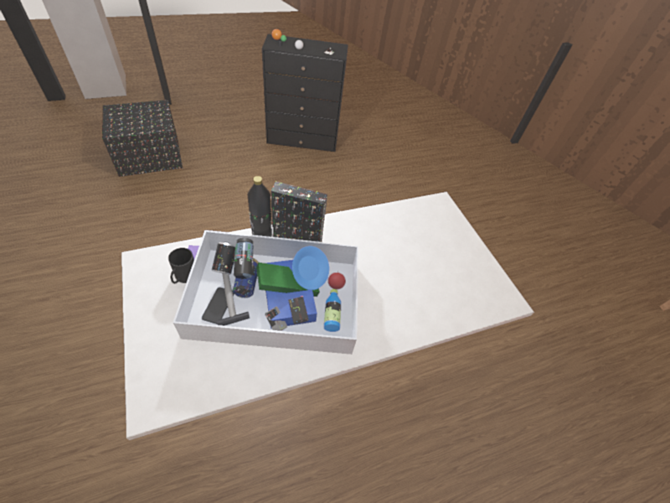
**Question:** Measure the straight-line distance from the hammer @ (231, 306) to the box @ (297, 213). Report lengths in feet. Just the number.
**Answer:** 1.4

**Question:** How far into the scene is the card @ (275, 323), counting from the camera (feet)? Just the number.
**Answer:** 4.4

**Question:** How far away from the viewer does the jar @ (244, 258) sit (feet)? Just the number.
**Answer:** 4.5

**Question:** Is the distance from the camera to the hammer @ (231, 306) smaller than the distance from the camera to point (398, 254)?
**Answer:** yes

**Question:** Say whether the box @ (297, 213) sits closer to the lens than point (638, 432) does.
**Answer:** yes

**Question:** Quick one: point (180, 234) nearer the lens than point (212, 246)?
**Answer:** no

